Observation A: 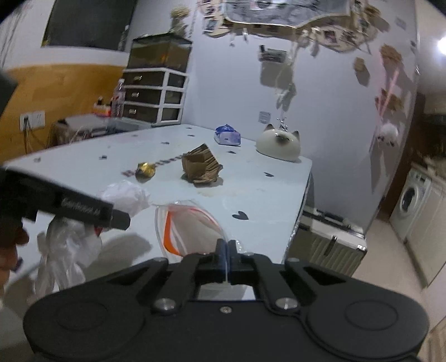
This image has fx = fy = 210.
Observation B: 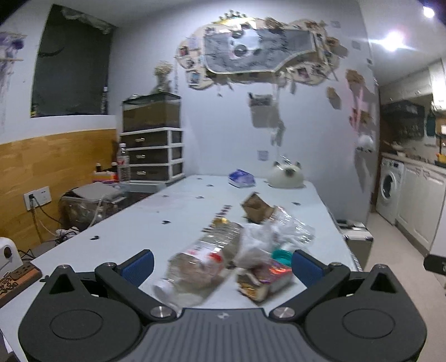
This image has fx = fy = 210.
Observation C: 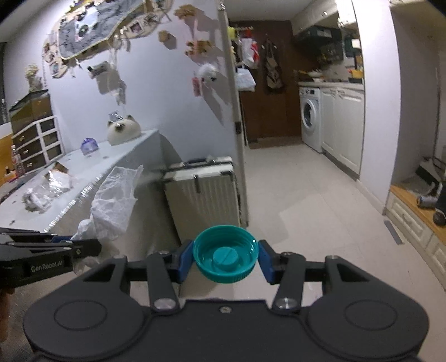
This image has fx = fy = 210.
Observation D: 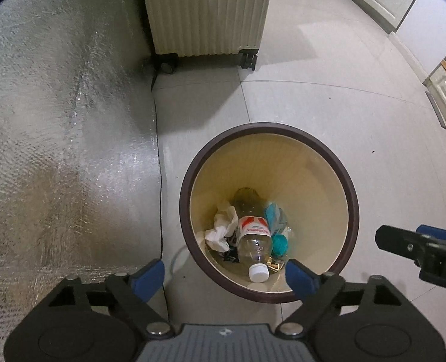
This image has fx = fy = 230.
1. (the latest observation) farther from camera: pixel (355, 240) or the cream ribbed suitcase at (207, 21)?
The cream ribbed suitcase at (207, 21)
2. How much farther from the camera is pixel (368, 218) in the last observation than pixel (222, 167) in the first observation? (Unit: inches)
3.6 inches
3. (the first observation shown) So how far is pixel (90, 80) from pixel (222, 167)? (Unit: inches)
46.5 inches
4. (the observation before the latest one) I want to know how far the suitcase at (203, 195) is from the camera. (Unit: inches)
39.2 inches
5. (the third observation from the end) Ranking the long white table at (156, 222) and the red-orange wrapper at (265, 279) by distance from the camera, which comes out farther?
The long white table
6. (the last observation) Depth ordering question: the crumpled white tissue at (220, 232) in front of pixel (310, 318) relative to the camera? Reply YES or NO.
NO
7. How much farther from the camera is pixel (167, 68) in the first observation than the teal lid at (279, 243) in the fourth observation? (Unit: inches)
16.0 inches
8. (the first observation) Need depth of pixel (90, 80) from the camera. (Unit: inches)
37.4 inches
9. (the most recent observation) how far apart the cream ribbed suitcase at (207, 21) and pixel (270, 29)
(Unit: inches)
18.4 inches
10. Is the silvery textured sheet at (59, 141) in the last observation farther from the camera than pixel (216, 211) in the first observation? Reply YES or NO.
NO
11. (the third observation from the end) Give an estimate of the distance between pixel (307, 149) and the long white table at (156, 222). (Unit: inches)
34.5 inches
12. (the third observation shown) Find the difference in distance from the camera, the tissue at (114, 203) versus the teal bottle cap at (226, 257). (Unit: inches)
3.6 inches
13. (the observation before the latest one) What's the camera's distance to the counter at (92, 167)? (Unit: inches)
24.2 inches
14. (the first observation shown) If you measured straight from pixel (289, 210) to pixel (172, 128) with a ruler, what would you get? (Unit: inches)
29.9 inches
